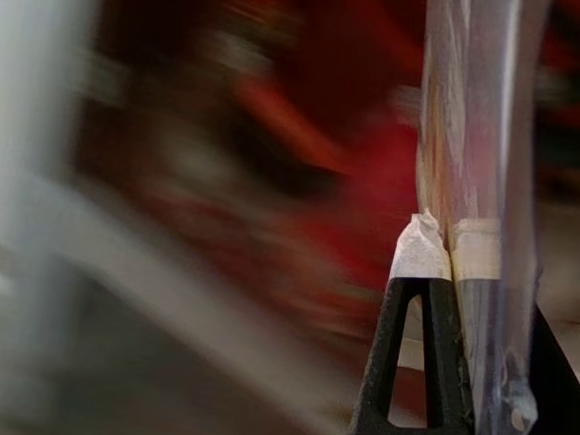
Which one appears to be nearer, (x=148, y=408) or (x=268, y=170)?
(x=268, y=170)

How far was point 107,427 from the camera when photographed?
807mm

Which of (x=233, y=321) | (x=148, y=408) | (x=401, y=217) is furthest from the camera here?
(x=148, y=408)

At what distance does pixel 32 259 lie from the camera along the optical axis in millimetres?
569

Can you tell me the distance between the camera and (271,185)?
490 mm

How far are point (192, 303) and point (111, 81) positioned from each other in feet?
0.569

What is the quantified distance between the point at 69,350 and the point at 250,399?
22.5 centimetres

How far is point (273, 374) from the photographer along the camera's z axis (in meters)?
0.499

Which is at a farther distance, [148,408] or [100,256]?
[148,408]

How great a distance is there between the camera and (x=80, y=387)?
0.741 m

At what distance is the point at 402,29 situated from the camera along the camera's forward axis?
40.3cm

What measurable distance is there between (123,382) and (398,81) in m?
0.438

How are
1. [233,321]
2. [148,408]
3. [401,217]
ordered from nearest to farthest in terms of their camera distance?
[401,217] → [233,321] → [148,408]

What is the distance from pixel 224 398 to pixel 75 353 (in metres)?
0.189

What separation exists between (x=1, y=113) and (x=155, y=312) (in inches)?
19.94

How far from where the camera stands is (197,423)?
2.138 ft

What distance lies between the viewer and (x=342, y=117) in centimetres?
38.5

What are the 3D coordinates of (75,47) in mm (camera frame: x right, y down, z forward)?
(-107, -86, 348)

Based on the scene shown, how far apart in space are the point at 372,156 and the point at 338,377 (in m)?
0.184

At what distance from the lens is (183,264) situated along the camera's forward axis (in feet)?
1.541

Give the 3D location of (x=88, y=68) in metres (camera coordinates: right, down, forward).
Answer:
(-0.106, -0.079, 0.367)

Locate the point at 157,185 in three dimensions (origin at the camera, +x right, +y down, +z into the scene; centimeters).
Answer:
(-9.7, -2.3, 49.6)
